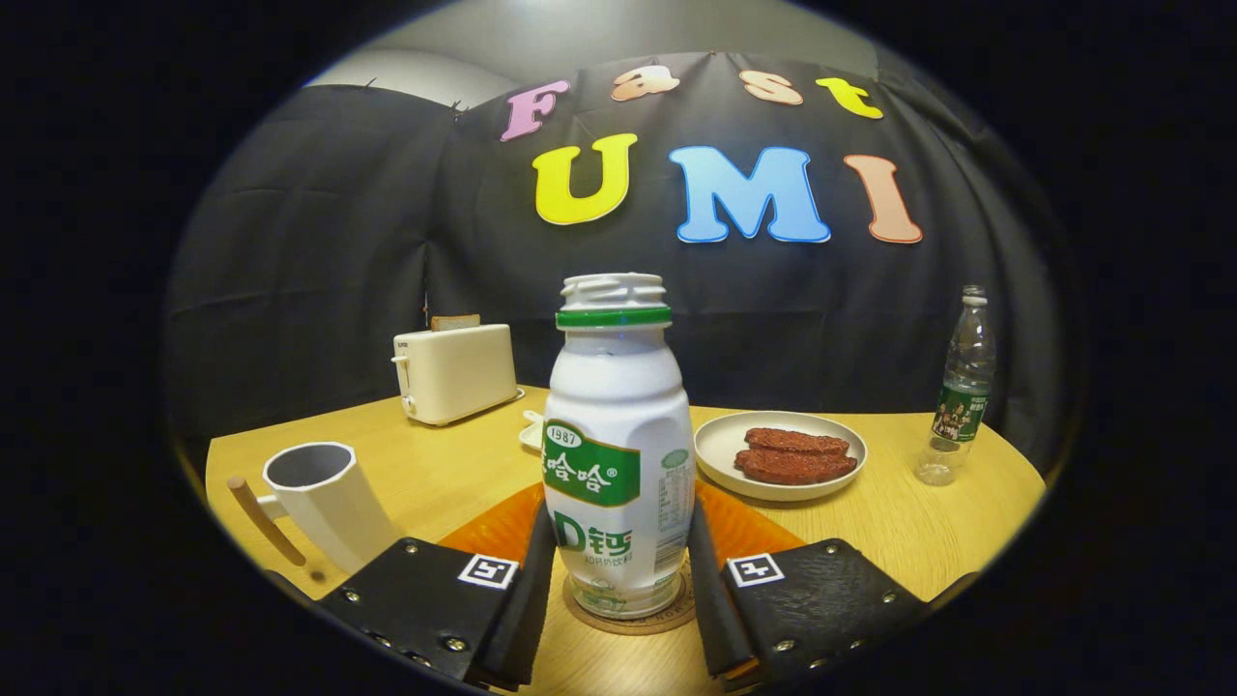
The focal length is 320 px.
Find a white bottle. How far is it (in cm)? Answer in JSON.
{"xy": [616, 446], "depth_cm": 8.6}
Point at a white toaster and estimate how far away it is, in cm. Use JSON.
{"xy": [452, 363], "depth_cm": 51.4}
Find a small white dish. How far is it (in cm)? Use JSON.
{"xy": [719, 436], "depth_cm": 39.6}
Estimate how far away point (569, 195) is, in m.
0.795
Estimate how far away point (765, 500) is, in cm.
25.5
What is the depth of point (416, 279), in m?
1.021
